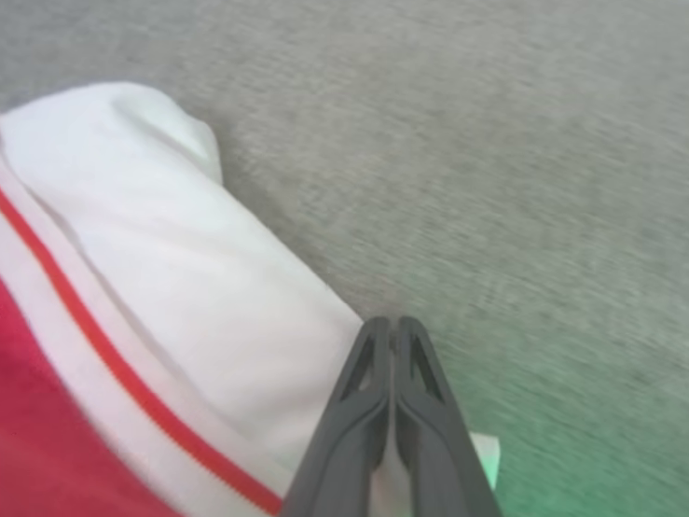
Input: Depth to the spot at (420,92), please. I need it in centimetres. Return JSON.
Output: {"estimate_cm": 15.5}
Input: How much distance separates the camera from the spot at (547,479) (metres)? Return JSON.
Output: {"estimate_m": 0.109}
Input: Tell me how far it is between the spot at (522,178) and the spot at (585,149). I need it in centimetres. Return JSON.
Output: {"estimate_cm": 2.6}
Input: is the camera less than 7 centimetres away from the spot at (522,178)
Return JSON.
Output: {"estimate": false}
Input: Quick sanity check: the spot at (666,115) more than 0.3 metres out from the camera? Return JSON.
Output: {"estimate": false}
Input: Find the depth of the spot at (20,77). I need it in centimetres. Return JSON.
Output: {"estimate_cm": 16.2}
